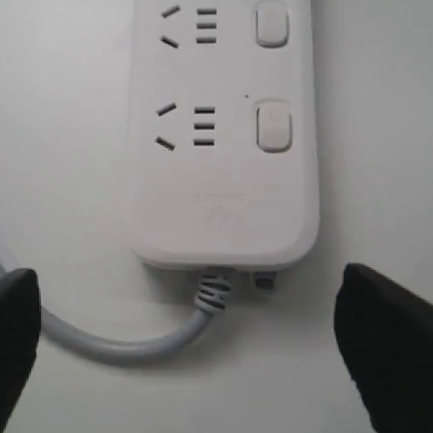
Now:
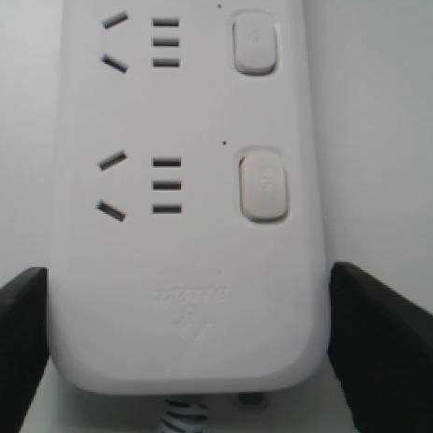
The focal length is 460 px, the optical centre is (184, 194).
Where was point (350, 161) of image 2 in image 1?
[330, 117]
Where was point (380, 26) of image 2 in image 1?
[358, 10]
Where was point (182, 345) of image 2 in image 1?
[189, 231]
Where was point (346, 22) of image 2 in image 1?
[330, 9]
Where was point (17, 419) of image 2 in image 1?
on the gripper
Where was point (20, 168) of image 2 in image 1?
[78, 127]
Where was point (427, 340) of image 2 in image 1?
on the gripper
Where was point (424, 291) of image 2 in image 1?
[386, 215]
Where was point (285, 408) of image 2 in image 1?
[273, 297]
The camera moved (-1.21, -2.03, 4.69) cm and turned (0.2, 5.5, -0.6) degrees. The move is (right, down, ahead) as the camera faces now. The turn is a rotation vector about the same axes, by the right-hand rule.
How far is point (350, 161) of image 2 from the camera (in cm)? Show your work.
Same point in image 1: (330, 117)
Lens distortion: small
With the camera's turn undone = (330, 117) rotated by (-0.2, -5.5, 0.6) degrees = (283, 122)
Disparity in x = 283 - 350 = -67 px
Pixels from centre = 283 - 184 = 99 px
Depth = (focal length × move right - pixels from centre × move ahead) / disparity = (460 × (-1.21) - 99 × 4.69) / (-67) = (-556.6 - 464.31) / (-67) = -1020.91 / (-67) = 15.2 cm
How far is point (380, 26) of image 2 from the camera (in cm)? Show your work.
Same point in image 1: (358, 10)
Lens distortion: small
With the camera's turn undone = (358, 10) rotated by (-0.2, -5.5, 0.6) degrees = (311, 19)
Disparity in x = 311 - 380 = -69 px
Pixels from centre = 311 - 184 = 127 px
Depth = (focal length × move right - pixels from centre × move ahead) / disparity = (460 × (-1.21) - 127 × 4.69) / (-69) = (-556.6 - 595.63) / (-69) = -1152.23 / (-69) = 16.7 cm
